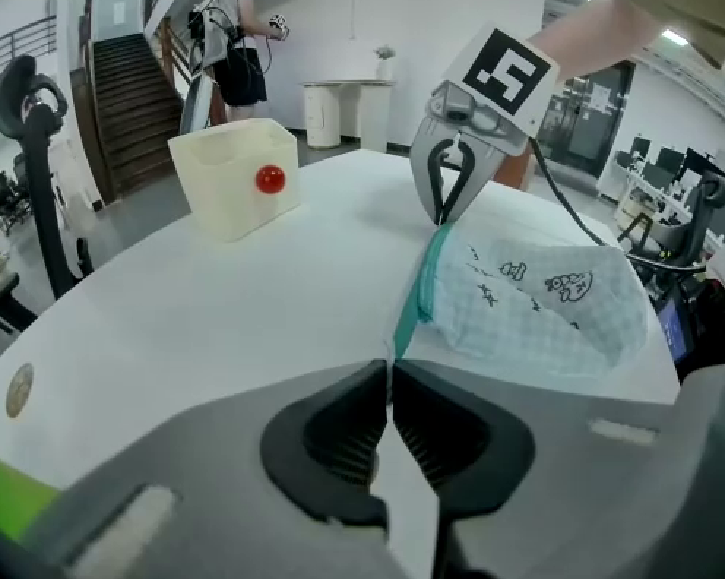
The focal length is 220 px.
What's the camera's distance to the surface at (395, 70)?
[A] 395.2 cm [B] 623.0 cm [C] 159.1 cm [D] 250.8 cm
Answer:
[C] 159.1 cm
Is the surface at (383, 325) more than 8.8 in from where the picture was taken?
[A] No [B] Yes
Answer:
[A] No
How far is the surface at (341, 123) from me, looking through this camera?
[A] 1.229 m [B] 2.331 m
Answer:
[B] 2.331 m
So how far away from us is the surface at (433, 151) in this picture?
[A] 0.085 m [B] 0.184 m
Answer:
[B] 0.184 m
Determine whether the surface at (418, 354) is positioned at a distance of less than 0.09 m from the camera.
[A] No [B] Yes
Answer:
[A] No
